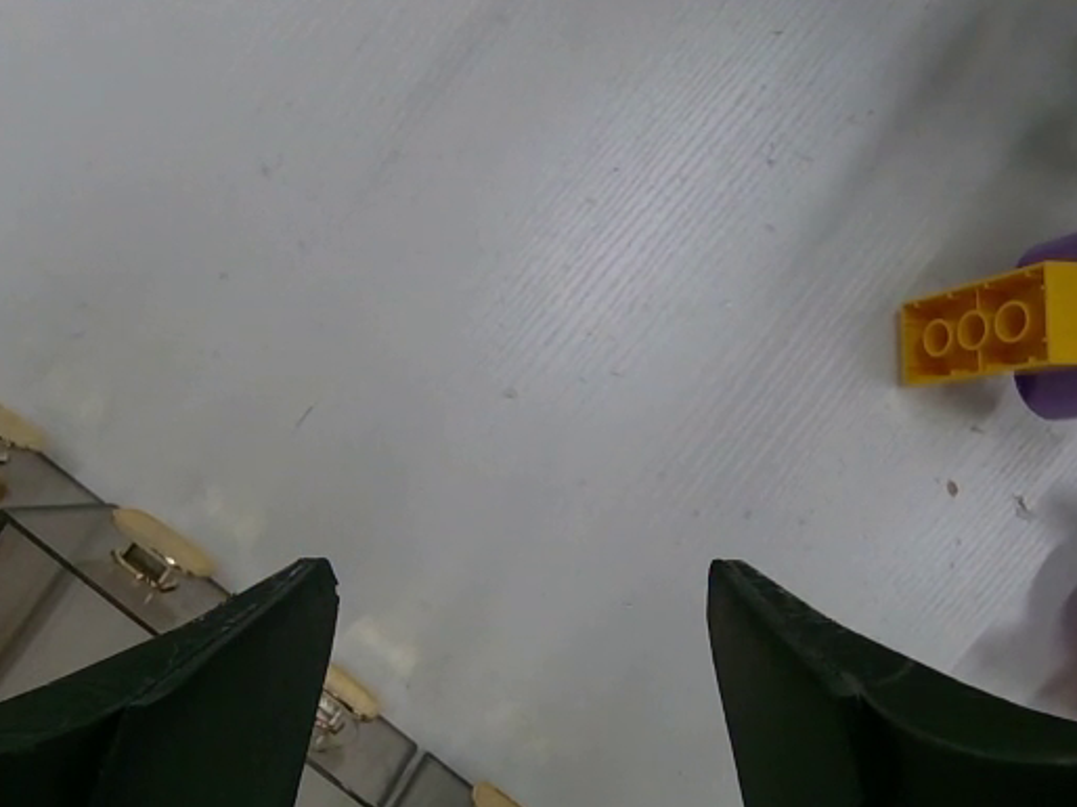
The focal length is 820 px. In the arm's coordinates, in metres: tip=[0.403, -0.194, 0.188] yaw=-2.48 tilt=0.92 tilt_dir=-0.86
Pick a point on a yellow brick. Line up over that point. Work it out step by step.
Yellow brick: pixel (1027, 319)
Going straight down, the gripper lands at: (561, 543)
Gap right in the image ≈ 0.150 m
Gap up in the image ≈ 0.071 m
Image right, in the arm's axes = (cos(yaw), sin(yaw)) = (cos(-2.48), sin(-2.48)) = (-0.789, -0.614)
Image up, in the arm's axes = (-sin(yaw), cos(yaw)) = (0.614, -0.789)
Move = gap right × image right + gap up × image up = 0.150 × (-0.789, -0.614) + 0.071 × (0.614, -0.789) = (-0.075, -0.148) m
Goal = tip + move = (0.403, -0.194) + (-0.075, -0.148) = (0.328, -0.342) m
Length of the move = √((-0.075)² + (-0.148)²) = 0.166 m
Lined up to begin with (within 0.02 m)? 0.166 ≥ 0.02, so no
